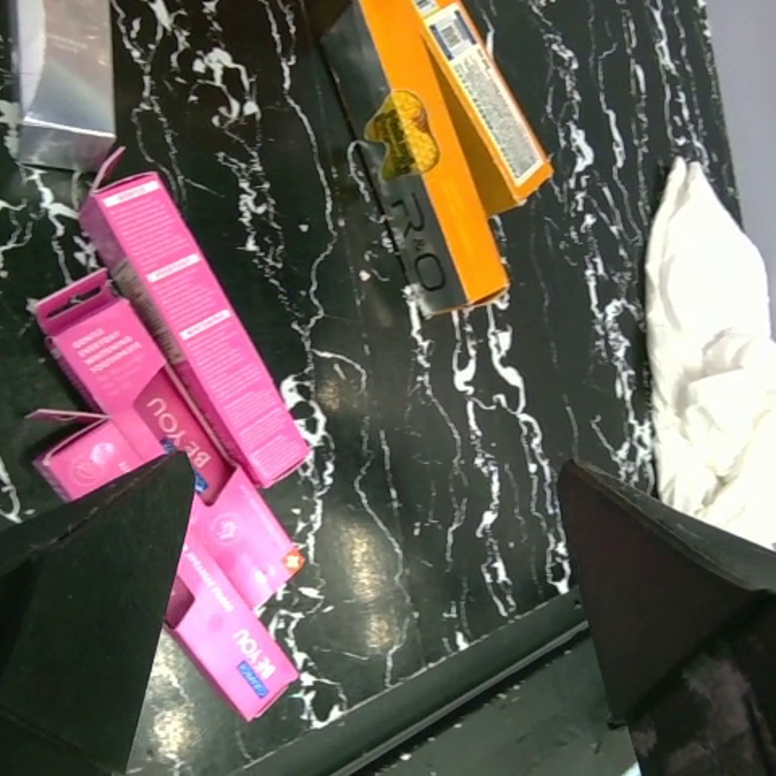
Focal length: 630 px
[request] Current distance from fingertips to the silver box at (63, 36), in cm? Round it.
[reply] 25cm.
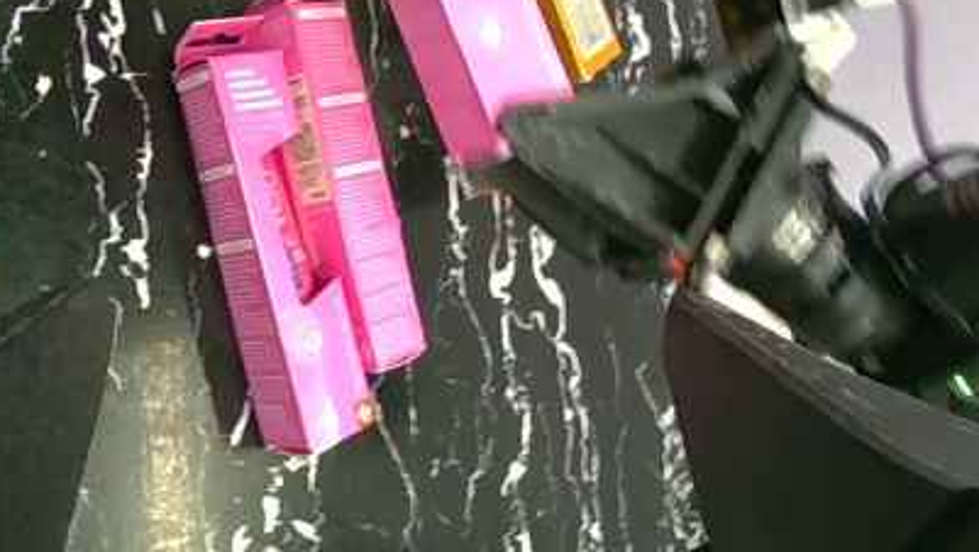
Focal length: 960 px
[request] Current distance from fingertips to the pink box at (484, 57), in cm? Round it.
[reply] 20cm.
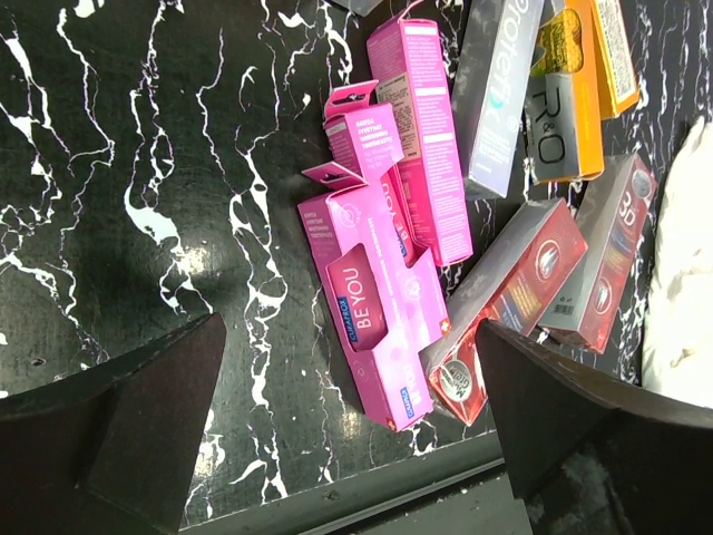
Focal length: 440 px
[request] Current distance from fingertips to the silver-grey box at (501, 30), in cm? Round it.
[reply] 28cm.
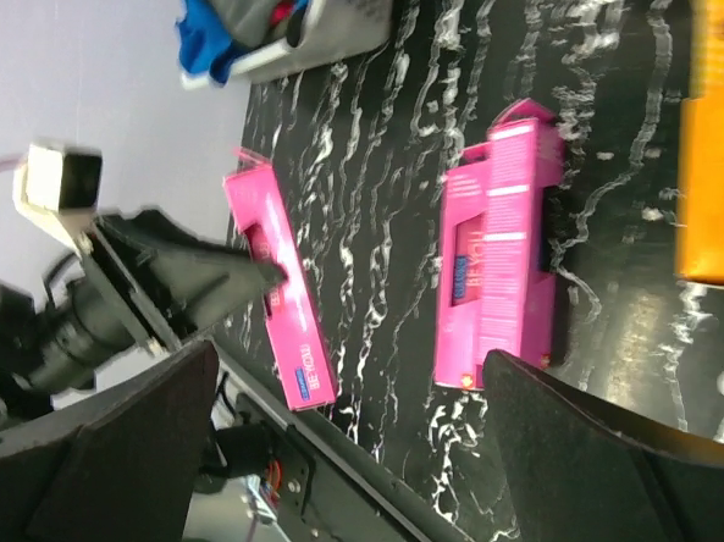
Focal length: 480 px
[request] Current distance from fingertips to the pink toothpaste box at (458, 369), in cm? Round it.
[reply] 21cm.
